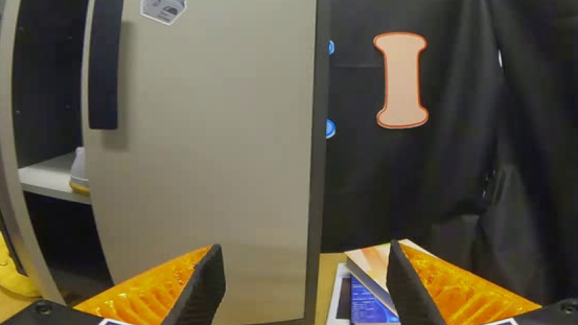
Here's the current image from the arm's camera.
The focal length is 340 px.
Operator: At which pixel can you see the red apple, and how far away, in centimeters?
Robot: Not in view
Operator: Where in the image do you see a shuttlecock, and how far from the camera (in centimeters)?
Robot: Not in this picture
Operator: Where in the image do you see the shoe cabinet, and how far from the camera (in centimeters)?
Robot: (182,62), 29.5 centimetres
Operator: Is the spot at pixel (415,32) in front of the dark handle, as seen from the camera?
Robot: No
